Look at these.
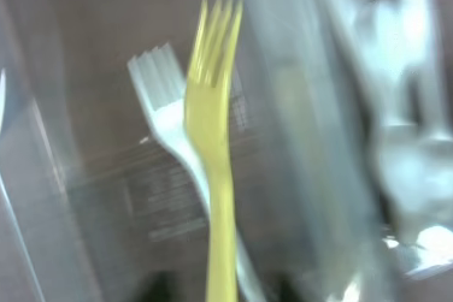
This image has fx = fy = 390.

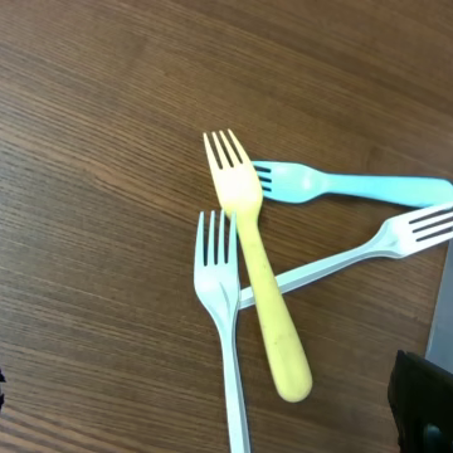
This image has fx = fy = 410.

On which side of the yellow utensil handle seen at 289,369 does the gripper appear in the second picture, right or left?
left
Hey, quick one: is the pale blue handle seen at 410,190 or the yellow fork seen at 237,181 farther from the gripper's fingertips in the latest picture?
the pale blue handle
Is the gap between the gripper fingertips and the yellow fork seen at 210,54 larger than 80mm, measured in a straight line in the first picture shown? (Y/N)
Y
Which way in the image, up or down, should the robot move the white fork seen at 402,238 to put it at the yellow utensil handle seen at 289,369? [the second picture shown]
down
